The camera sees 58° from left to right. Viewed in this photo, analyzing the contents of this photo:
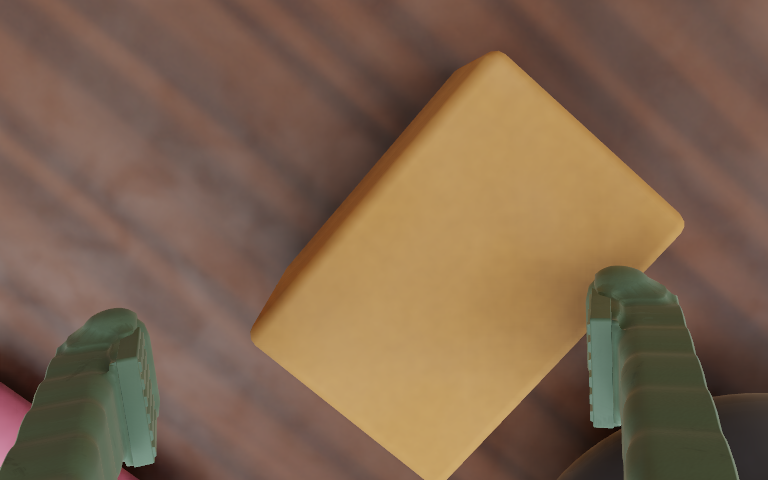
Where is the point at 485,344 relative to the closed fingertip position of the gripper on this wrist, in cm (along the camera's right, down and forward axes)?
(4.0, 0.1, 0.6)

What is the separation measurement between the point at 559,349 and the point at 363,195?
86mm

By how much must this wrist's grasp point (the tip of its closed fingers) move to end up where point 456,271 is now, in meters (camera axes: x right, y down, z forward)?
(0.029, -0.024, 0.001)

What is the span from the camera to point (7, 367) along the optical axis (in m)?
0.342

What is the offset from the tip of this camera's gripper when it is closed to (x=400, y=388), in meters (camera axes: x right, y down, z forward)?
(0.010, 0.017, 0.009)

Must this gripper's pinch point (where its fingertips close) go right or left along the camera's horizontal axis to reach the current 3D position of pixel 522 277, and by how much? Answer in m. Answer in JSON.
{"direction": "right", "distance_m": 0.051}

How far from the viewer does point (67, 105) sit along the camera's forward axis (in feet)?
1.046

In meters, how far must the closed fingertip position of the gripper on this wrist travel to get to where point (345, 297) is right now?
0.018

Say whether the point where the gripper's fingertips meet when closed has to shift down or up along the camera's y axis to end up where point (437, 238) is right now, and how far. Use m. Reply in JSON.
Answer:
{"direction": "up", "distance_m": 0.035}

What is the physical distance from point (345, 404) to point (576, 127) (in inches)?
4.81

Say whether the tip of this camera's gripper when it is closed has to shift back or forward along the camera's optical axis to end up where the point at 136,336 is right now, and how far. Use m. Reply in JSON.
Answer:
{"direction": "back", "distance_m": 0.023}

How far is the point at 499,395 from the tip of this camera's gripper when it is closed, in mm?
50

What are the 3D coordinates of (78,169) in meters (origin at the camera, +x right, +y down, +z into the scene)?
(-0.144, -0.033, 0.324)

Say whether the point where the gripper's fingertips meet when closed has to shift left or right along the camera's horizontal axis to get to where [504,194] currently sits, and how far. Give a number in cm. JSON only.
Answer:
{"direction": "right", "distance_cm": 4.4}

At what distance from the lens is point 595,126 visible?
1.056 feet

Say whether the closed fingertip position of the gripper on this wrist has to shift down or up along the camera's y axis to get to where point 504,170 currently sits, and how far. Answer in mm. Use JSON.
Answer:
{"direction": "up", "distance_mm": 58}

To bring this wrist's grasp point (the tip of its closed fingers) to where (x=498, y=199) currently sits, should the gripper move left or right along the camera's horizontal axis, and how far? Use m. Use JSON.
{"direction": "right", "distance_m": 0.043}

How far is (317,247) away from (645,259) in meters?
0.113

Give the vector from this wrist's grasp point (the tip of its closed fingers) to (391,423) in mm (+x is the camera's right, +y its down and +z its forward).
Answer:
(7, 30, 11)

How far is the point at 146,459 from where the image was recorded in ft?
0.640
